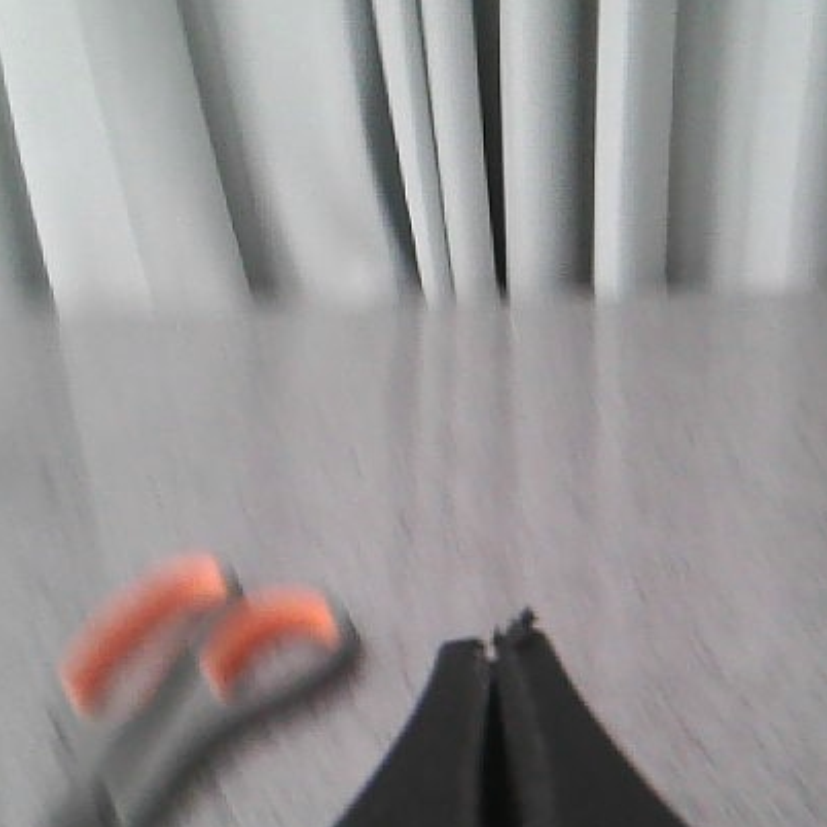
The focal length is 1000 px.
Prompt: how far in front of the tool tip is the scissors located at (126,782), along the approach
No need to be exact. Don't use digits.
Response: Ten centimetres.

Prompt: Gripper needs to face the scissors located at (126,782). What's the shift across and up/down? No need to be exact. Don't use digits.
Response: Left: nine centimetres, then down: nine centimetres.

